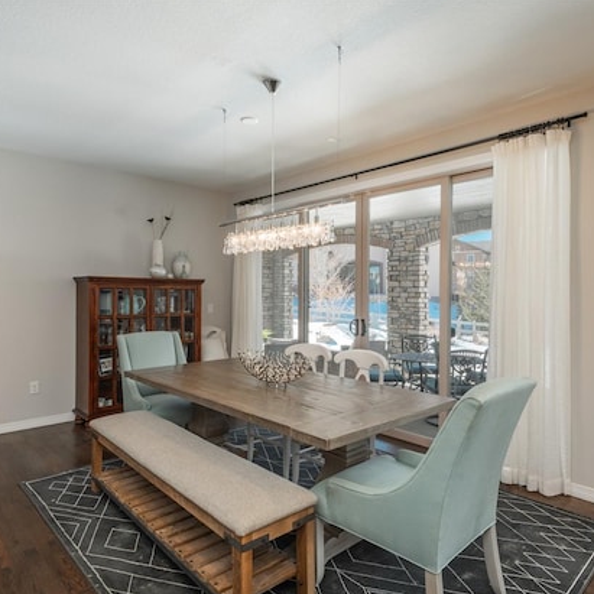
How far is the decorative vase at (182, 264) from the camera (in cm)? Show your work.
Endpoints: (180, 251), (180, 278)
True size ≈ 30.4 cm
Size in the image = 278 − 251 = 27 px
Focal length ≈ 440 px
Distance = focal length × true size ÷ size in the image = 440 × 30.4 ÷ 27 = 495.4 cm
